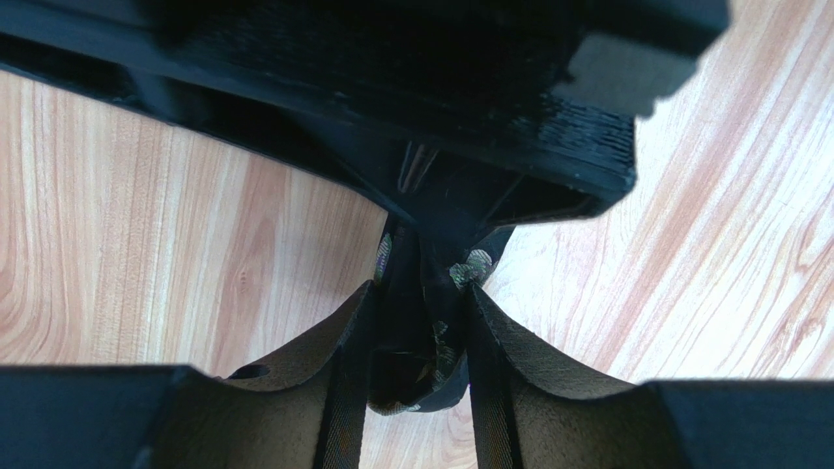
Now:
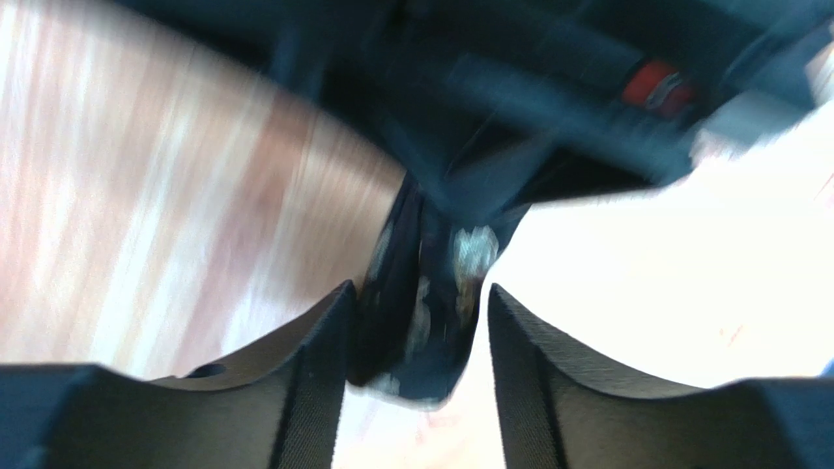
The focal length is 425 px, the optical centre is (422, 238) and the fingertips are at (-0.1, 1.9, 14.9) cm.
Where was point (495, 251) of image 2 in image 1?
[489, 264]
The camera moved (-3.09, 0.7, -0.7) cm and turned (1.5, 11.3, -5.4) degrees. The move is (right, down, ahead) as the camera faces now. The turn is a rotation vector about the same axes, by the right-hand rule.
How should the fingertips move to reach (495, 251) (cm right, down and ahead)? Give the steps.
Match in image 1: (489, 264)
Lens distortion: small
Without the rotation = (489, 264) rotated by (-1.5, -11.3, 5.4) degrees = (402, 277)
Parallax in x = 402 - 495 = -93 px
Pixels from centre = 402 - 422 = -20 px
Depth = (focal length * move right - pixels from centre * move ahead) / parallax = (425 * (-3.09) - (-20) * (-0.7)) / (-93) = (-1313.25 - 14) / (-93) = -1327.25 / (-93) = 14.3 cm
Right of the camera = (x - centre x) * depth / focal length = (495 - 422) * 14.3 / 425 = 2.5 cm
Down from the camera = (y - centre y) * depth / focal length = (251 - 238) * 14.3 / 425 = 0.4 cm
From the fingertips = (right, down, depth) - fingertips = (2.5, 0.4, 14.3) - (-0.1, 1.9, 14.9) = (2.6, -1.5, -0.6) cm
Is that point where the fingertips would close? maybe
